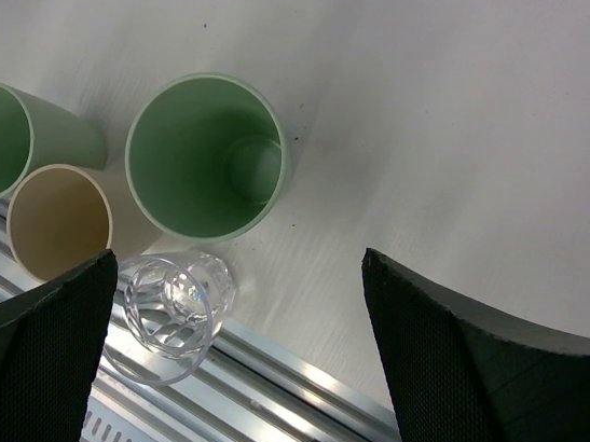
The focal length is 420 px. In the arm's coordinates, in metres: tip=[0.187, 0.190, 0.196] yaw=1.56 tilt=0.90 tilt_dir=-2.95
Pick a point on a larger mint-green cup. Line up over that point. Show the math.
Larger mint-green cup: at (207, 155)
Where the gripper would land: (299, 227)
Error right in the image ≈ -0.063 m
Error up in the image ≈ 0.054 m
Image right, in the arm's axes = (cos(yaw), sin(yaw)) = (cos(1.56), sin(1.56)) = (0.011, 1.000)
Image up, in the arm's axes = (-sin(yaw), cos(yaw)) = (-1.000, 0.011)
Move = error right × image right + error up × image up = -0.063 × (0.011, 1.000) + 0.054 × (-1.000, 0.011) = (-0.055, -0.062) m
Target = tip + move = (0.187, 0.190) + (-0.055, -0.062) = (0.132, 0.128) m
Length of the move = √((-0.055)² + (-0.062)²) = 0.083 m
Lined up before the move (within 0.02 m)? 0.083 ≥ 0.02, so no
